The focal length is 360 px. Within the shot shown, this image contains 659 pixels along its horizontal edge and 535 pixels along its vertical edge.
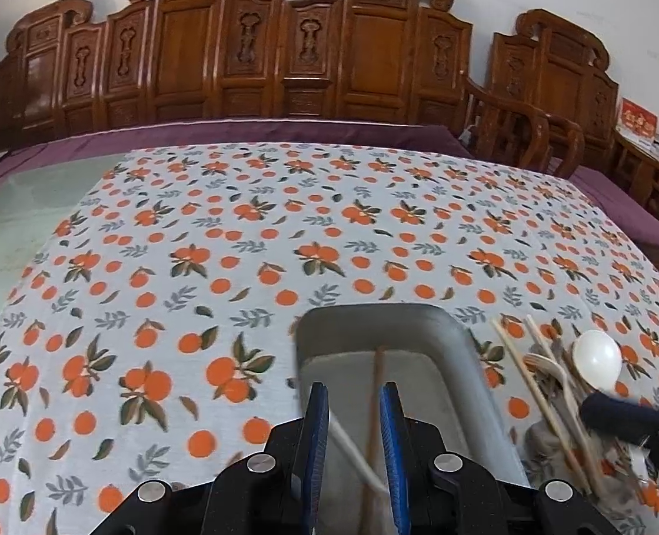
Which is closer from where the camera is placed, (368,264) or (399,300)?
(399,300)

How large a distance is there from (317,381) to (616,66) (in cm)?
194.7

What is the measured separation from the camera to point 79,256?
36.7 centimetres

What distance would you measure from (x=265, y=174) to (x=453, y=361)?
412 mm

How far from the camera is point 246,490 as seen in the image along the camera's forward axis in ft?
0.216

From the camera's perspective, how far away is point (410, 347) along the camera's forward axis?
0.287 m

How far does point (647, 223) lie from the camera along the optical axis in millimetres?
883

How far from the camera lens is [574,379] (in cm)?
27.3

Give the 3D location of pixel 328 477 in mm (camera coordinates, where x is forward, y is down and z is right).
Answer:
(203, 133, -2)

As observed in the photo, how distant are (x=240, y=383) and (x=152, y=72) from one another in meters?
1.330

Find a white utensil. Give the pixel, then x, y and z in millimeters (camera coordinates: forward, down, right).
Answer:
(349, 451), at (218, 122, 12)

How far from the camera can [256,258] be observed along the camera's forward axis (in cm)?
37.9

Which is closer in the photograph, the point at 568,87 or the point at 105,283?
the point at 105,283

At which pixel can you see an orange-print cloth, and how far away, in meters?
(215,269), 0.360 meters

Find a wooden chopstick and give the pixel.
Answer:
[376,409]

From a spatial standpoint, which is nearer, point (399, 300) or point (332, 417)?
point (332, 417)

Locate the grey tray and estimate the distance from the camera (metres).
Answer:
(467, 368), 0.238 metres

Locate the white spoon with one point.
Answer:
(598, 360)

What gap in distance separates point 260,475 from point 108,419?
221mm

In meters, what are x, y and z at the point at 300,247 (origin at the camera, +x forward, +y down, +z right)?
(0.400, -0.023, -0.032)

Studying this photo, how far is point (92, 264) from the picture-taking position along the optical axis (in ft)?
1.169

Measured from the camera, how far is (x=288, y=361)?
0.278 metres
